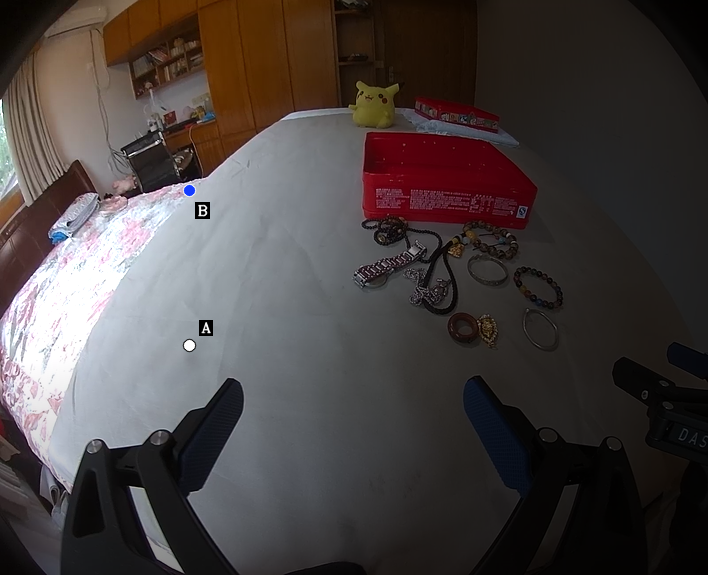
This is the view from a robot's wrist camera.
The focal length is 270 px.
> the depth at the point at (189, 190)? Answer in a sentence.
Its depth is about 1298 millimetres.
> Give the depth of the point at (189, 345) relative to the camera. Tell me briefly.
229 millimetres or so.
